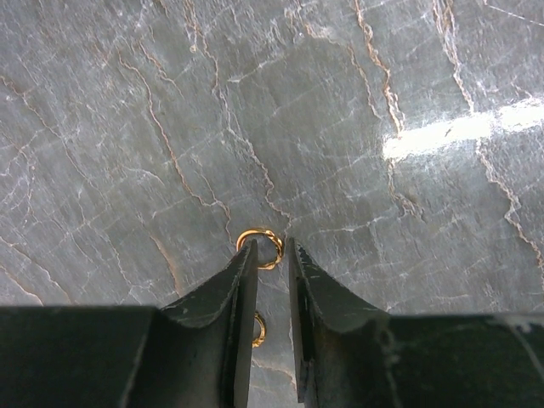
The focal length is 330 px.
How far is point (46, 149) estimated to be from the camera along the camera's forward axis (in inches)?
6.26

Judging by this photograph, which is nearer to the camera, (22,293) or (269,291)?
(269,291)

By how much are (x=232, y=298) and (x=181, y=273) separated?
0.092 m

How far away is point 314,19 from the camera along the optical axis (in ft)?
0.391

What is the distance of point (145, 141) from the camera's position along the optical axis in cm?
14.8

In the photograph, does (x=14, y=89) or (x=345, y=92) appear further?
(x=14, y=89)

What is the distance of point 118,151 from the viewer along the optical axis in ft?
0.500

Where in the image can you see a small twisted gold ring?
[263,243]

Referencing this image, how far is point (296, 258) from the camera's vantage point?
12.0 cm

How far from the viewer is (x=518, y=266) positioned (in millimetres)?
136

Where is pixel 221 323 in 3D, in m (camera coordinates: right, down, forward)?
(-0.011, 0.023, 0.066)

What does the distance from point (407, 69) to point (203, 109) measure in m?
0.080

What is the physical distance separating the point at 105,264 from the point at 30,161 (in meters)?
0.063

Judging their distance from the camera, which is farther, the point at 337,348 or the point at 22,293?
the point at 22,293

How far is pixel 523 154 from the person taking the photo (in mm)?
122

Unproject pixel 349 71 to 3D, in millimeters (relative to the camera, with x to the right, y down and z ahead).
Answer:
(27, -49, 123)

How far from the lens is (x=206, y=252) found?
16.2 centimetres

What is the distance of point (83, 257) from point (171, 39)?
122mm
